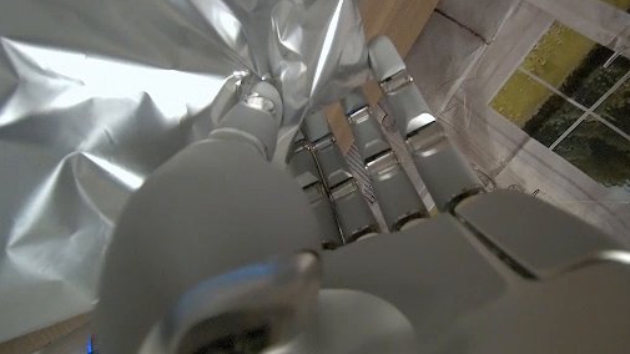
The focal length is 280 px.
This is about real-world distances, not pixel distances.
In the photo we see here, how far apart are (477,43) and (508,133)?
6.55 inches

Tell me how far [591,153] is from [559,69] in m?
0.138

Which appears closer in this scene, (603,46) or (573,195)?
(603,46)

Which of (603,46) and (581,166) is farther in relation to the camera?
(581,166)

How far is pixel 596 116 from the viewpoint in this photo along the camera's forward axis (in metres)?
0.406

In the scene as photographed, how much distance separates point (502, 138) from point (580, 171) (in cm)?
12.6

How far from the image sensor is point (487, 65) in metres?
0.487

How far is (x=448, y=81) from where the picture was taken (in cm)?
54.2

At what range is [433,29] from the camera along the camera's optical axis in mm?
532

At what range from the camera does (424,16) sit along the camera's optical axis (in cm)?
50.3

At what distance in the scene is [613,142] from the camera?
0.401 meters

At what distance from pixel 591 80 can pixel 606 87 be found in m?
0.021

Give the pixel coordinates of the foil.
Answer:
(89,96)

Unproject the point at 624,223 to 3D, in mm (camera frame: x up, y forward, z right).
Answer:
(-69, 416, 495)

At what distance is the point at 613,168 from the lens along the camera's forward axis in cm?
40.9

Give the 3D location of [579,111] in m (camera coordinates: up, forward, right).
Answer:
(0.097, 0.419, 0.428)

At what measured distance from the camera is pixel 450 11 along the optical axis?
503 mm
